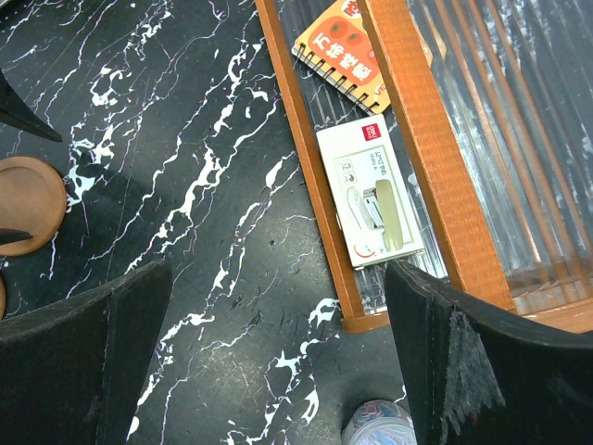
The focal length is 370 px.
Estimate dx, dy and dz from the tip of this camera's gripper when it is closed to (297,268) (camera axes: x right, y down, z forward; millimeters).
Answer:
(9, 19, 159)

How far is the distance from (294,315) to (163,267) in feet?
0.587

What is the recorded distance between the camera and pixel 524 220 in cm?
29.9

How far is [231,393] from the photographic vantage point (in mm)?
294

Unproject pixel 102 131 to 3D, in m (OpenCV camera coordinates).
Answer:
(-0.181, -0.088, 0.336)

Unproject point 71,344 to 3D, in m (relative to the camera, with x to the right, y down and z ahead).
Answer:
(-0.050, 0.026, 0.080)

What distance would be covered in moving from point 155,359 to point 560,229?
350 millimetres

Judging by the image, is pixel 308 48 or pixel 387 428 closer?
pixel 387 428

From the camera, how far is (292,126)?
30.1 centimetres

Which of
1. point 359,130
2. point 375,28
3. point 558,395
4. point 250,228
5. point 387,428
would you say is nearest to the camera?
point 558,395

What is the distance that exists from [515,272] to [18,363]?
322 mm

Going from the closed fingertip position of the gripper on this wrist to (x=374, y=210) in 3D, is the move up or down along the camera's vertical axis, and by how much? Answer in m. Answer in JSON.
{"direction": "up", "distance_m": 0.028}

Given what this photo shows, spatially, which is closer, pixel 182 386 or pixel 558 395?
pixel 558 395

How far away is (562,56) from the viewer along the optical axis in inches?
12.64

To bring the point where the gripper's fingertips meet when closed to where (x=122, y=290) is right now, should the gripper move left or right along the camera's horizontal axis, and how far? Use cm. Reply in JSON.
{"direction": "left", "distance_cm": 4.2}

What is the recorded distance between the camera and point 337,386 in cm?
29.1

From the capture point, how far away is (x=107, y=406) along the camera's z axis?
0.313 ft

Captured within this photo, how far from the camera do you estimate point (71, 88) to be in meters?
0.344

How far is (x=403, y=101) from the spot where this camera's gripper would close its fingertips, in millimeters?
91

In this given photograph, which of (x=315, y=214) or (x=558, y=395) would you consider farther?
(x=315, y=214)

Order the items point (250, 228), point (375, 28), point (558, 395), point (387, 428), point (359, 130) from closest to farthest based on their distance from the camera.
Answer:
point (558, 395)
point (375, 28)
point (387, 428)
point (359, 130)
point (250, 228)

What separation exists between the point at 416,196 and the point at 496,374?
0.840 ft

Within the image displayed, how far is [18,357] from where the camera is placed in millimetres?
64

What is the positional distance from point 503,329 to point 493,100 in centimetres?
30.2

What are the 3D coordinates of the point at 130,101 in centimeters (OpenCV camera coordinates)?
(-15.7, -11.7, 34.0)

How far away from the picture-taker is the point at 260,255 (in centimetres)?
31.1

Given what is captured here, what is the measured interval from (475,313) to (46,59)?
0.430 m
